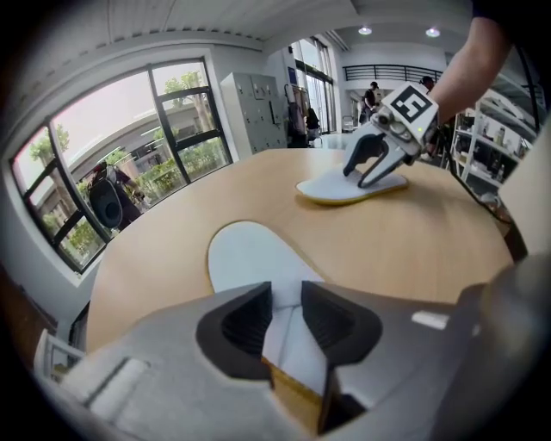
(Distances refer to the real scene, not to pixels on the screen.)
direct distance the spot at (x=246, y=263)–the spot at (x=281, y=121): 2612 mm
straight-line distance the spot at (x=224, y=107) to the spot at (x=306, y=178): 2298 mm
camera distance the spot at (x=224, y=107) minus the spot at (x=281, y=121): -443 mm
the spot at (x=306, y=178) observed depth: 308 mm
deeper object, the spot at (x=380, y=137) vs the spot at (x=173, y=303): the spot at (x=380, y=137)
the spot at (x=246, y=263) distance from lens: 132 mm
